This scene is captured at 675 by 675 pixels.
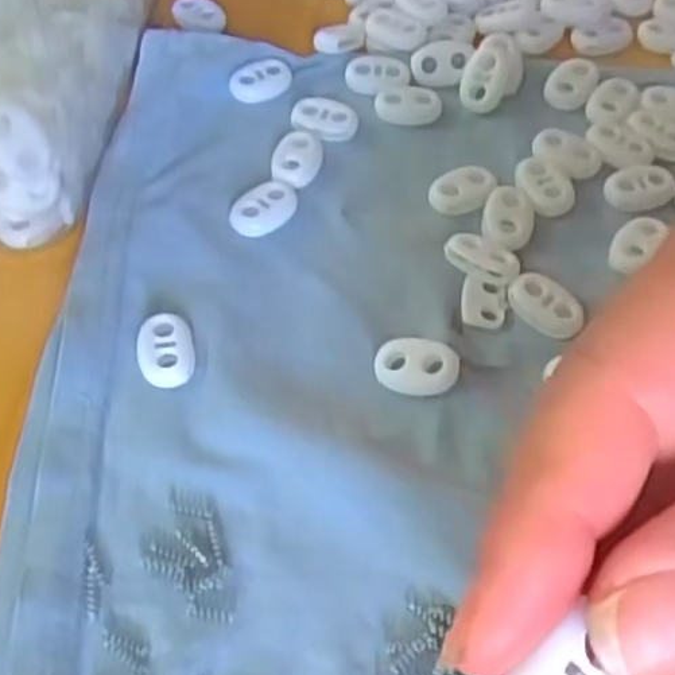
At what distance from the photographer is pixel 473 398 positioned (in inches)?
8.83

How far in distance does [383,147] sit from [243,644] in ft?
0.535

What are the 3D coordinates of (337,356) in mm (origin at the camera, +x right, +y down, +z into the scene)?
(0, 5, 235)

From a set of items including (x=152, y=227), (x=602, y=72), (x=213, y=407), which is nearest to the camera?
(x=213, y=407)

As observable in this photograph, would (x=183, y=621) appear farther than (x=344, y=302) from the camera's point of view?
No

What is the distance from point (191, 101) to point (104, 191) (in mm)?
44

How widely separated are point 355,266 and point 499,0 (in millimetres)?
133

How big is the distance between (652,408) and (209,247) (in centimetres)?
16.6

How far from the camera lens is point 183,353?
0.231m

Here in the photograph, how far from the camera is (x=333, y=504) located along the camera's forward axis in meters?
0.209

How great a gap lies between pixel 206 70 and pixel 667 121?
0.506 feet

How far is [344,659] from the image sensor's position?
193 mm

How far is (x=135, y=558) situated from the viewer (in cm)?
20.4

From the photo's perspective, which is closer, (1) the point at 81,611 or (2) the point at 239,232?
(1) the point at 81,611

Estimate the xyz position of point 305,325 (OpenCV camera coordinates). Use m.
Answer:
(-0.009, -0.003, 0.242)

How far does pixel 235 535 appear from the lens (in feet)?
0.686

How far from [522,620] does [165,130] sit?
0.213 meters

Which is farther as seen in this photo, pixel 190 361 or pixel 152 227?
pixel 152 227

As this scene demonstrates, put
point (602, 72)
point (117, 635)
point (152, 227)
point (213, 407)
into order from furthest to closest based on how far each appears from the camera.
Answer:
point (602, 72) > point (152, 227) > point (213, 407) > point (117, 635)

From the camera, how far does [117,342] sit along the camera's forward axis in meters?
0.235

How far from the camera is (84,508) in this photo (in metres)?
0.210

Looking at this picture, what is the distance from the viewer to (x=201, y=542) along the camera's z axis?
206 millimetres

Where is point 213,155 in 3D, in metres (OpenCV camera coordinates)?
(-0.041, -0.059, 0.278)
